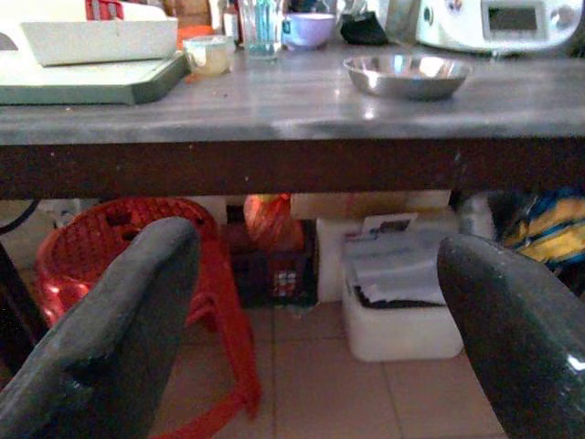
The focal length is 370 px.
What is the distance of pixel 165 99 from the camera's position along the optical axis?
16.83 inches

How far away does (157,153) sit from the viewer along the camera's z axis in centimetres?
38.4

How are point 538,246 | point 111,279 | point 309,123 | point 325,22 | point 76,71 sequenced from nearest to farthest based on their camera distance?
point 111,279 → point 309,123 → point 76,71 → point 325,22 → point 538,246

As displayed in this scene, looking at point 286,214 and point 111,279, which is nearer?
point 111,279

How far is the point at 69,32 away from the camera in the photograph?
1.536 ft

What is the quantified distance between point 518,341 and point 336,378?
0.951 m

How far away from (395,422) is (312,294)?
409 millimetres

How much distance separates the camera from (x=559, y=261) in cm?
85.2

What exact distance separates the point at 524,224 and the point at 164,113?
35.81 inches

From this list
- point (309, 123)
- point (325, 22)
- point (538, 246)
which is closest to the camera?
point (309, 123)

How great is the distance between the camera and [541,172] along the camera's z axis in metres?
0.438

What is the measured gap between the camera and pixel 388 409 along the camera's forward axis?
86.8cm

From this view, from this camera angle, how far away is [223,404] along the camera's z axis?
74.4cm

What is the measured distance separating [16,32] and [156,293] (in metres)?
0.545

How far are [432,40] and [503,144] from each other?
1.573 ft

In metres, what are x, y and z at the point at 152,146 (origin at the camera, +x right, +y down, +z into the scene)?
(-0.147, -0.073, 0.378)

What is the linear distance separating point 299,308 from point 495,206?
0.670 meters

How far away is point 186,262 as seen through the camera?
0.294 ft

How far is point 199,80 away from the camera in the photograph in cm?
52.0

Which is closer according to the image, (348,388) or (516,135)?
(516,135)

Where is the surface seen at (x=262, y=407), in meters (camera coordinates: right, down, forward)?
(-0.079, 0.450, 0.875)

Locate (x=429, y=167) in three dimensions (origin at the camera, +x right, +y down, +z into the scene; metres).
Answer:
(0.154, -0.058, 0.428)
